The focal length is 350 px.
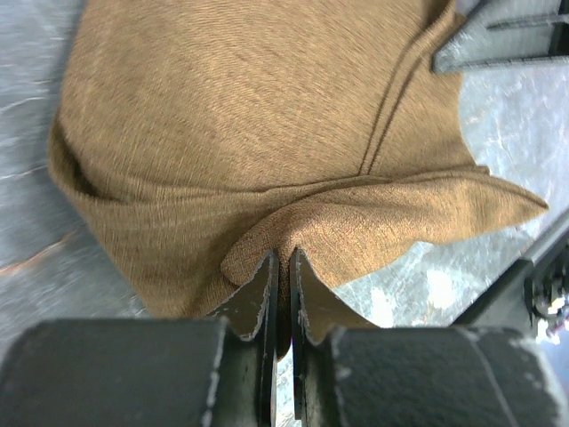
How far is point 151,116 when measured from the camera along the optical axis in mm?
133

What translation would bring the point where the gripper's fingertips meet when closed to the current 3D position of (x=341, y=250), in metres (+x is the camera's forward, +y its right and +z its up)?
(0.017, 0.026, 0.002)

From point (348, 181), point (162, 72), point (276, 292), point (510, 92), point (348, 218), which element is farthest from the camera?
point (510, 92)

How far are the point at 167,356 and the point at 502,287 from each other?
408 mm

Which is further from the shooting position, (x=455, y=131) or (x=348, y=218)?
(x=455, y=131)

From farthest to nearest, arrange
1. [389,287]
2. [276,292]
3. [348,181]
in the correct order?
[389,287]
[348,181]
[276,292]

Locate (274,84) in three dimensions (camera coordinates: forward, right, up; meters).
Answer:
(0.164, -0.007, 0.062)

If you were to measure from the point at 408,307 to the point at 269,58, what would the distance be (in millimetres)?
200

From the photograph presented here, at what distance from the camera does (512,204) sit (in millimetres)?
258

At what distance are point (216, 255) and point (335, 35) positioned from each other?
129 mm

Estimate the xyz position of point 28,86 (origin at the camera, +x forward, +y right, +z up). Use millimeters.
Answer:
(111, -84, 41)

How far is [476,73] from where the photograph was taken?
0.908 ft

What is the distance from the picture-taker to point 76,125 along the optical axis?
0.116 metres

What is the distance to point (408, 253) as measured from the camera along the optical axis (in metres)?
0.251

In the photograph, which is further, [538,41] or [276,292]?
[538,41]

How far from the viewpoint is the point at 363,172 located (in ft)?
0.670

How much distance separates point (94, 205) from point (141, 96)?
4.4cm

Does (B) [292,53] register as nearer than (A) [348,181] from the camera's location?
Yes

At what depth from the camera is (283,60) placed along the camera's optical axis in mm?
165

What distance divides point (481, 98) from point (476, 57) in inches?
2.96

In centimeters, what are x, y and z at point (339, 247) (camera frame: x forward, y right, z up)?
(16.5, 2.3, -1.5)

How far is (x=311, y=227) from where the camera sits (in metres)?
0.154

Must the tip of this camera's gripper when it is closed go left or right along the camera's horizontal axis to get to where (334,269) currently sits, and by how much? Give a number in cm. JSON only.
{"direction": "right", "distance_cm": 2.4}

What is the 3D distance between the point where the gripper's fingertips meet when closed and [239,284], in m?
0.023

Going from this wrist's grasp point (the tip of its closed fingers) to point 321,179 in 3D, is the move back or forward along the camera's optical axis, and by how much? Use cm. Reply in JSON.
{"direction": "forward", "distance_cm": 3.9}

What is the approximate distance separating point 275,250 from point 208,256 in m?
0.030

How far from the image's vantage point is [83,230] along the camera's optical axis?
0.414ft
